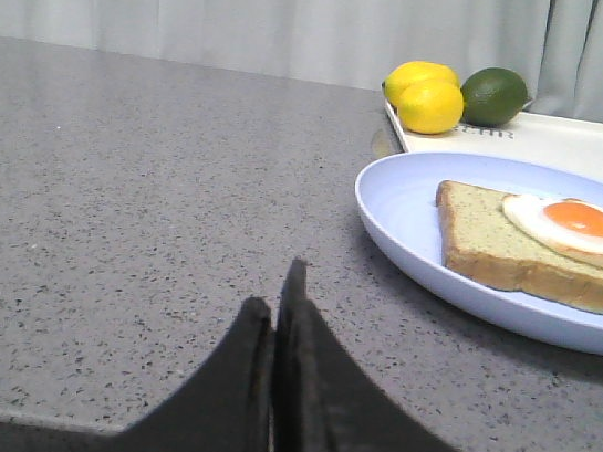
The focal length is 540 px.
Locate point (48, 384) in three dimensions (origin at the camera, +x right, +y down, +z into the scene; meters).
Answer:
(-0.093, 0.058, 0.201)

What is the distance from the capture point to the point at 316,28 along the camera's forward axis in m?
0.722

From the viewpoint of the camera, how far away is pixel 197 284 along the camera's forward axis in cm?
27.1

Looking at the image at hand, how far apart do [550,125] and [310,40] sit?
12.60 inches

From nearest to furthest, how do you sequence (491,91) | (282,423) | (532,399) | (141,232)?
1. (282,423)
2. (532,399)
3. (141,232)
4. (491,91)

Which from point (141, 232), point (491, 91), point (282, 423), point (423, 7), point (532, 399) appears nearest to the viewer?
point (282, 423)

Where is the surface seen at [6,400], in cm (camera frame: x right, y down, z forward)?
(-10.4, 6.1, 19.1)

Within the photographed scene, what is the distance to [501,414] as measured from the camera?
0.220 metres

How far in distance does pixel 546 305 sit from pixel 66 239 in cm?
25.5

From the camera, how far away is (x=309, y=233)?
1.108 feet

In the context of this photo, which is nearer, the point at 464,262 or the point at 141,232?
the point at 464,262

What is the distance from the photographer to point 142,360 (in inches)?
8.58

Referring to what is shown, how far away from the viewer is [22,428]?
0.184 metres

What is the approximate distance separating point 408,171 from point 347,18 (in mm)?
395

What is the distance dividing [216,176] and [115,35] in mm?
436

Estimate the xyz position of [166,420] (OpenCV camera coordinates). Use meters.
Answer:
(-0.016, 0.023, 0.066)

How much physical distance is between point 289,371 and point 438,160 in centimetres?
34.7

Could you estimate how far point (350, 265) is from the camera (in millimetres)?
308

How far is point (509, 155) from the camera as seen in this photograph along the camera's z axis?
53.9 centimetres

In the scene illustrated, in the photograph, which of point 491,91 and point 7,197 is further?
point 491,91

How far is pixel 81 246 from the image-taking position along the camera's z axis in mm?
287

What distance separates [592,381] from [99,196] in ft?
0.945

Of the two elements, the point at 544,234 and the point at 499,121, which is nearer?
the point at 544,234
